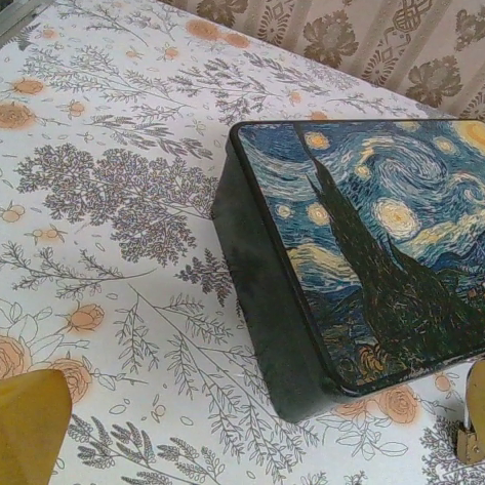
Operator: Would a rightward sideways sweep of the gripper, in the camera's view, be the direction that could clip the padlock at column 463, row 444?
(A) no
(B) yes
Robot: (B)
Operator: If you had to point to where the padlock at column 463, row 444 is, would you point right or left of centre?
(A) right
(B) left
Robot: (A)
Operator: If this photo were flipped left to right, which half would the part of the box at column 390, row 249 appear in, left or right?
(A) right
(B) left
Robot: (B)
